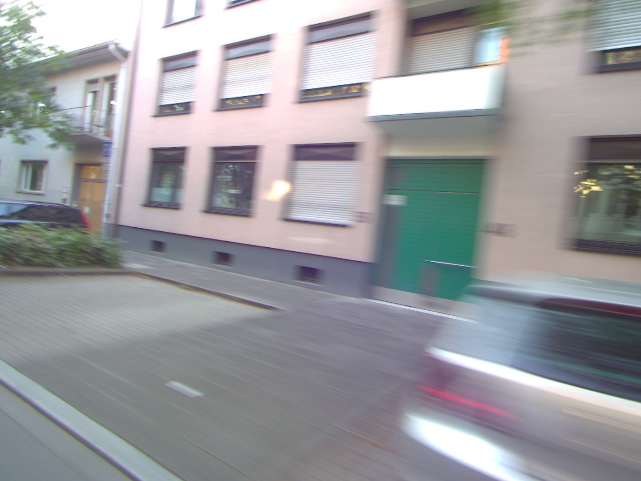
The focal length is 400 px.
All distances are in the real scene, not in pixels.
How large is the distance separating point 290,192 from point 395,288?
3831mm

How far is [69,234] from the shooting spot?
35.5ft

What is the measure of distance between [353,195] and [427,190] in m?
1.81

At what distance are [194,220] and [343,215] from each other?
5.30m

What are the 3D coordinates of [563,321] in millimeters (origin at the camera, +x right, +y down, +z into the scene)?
(1134, 365, 1769)

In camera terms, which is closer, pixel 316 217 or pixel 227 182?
pixel 316 217

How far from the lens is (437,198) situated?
849 centimetres

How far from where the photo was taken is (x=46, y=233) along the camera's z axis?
391 inches

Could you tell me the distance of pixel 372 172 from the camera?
9114 mm

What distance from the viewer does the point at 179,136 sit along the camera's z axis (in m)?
13.3

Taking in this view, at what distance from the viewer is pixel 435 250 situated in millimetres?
8470

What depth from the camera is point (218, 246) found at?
12.0 meters

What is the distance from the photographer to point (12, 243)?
8581mm

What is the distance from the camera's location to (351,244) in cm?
931

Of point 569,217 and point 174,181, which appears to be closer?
point 569,217

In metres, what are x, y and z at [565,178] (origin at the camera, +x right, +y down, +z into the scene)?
(4.38, -1.07, 6.85)

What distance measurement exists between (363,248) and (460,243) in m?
2.17

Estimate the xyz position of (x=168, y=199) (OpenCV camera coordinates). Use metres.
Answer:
(-5.16, -1.34, 13.91)

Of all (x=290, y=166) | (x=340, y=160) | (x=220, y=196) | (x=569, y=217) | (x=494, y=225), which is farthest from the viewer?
(x=220, y=196)

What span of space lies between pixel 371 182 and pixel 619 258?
499 cm

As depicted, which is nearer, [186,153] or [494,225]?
[494,225]

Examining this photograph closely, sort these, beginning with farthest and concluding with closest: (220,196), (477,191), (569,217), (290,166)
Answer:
(220,196), (290,166), (477,191), (569,217)

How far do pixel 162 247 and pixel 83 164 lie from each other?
21.4 feet
